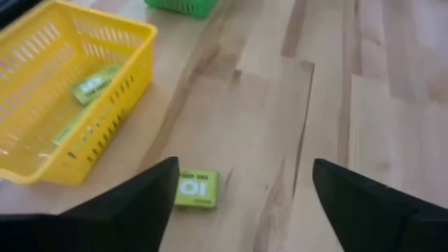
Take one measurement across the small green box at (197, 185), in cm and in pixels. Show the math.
True span ~ 2.7 cm
Edges: (195, 206), (199, 170)
Span in pixels = sqrt((199 - 195)**2 + (206 - 170)**2) = 36 px
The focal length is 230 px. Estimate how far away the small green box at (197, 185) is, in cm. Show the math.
Distance = focal length * true span / span in pixels = 230 * 2.7 / 36 = 17.2 cm
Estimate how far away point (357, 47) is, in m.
0.29
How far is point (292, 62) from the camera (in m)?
0.27
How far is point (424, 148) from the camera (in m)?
0.22
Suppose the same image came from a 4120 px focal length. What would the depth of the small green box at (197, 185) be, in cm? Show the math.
Distance = focal length * true span / span in pixels = 4120 * 2.7 / 36 = 309.0 cm
